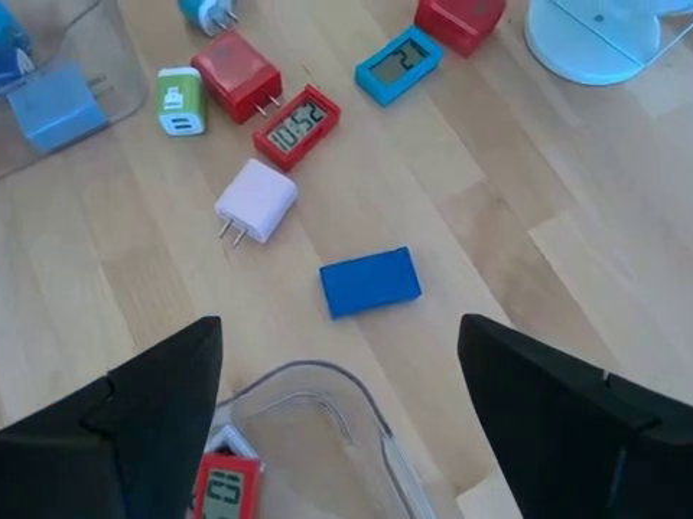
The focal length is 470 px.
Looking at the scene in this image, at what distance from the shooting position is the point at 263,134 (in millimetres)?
346

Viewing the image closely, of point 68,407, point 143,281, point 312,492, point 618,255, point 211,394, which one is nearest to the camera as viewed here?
point 68,407

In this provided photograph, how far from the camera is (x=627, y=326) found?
336mm

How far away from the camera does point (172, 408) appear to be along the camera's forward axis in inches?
2.89

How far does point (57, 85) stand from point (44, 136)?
38 mm

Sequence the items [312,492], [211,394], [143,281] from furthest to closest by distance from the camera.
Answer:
1. [143,281]
2. [312,492]
3. [211,394]

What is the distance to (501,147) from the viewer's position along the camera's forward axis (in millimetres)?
371

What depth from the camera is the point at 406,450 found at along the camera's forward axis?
0.994 feet

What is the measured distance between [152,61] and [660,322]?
0.431 meters

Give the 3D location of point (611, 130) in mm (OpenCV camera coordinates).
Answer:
(204, -100, 380)

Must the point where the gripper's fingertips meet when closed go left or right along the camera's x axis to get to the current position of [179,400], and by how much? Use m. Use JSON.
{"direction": "left", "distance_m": 0.028}

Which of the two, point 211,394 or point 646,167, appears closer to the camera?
point 211,394

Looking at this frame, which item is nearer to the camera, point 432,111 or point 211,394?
point 211,394

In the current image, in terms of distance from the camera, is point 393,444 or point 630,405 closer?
point 630,405

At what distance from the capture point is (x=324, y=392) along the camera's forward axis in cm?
30.9

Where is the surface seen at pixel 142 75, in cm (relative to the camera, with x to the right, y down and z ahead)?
(-16.9, -15.2, 37.0)

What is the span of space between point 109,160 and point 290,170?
142 millimetres

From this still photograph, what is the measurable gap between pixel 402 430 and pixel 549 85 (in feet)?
0.958

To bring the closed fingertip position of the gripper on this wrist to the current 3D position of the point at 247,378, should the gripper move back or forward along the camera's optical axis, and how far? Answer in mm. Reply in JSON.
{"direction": "forward", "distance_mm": 199}

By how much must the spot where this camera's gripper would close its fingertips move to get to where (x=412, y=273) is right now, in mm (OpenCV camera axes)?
(43, -9, 212)

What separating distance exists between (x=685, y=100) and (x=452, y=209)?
21.2 centimetres

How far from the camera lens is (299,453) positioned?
0.976 feet

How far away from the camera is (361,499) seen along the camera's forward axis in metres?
0.293

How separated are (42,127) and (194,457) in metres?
0.331

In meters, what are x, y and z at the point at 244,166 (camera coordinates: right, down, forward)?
(-0.072, -0.066, 0.325)

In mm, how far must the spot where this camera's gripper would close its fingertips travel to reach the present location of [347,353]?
213

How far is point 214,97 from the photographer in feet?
1.181
